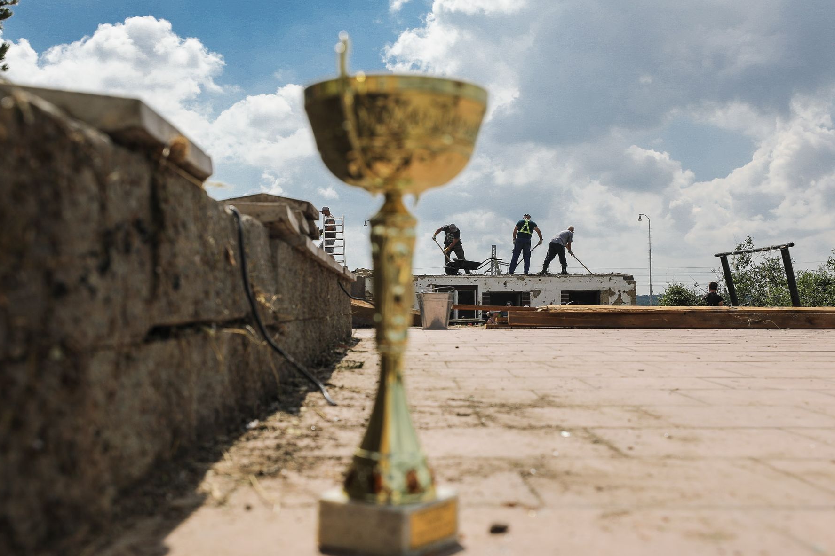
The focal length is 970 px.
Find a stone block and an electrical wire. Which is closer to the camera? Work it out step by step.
Stone block: at (131, 126), depth ≈ 140.6 cm
Electrical wire: at (258, 318), depth ≈ 210.7 cm
Comparison: 140.6 < 210.7
Closer: stone block
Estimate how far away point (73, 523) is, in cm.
124.8
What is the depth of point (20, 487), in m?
1.145
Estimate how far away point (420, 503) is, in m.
1.280
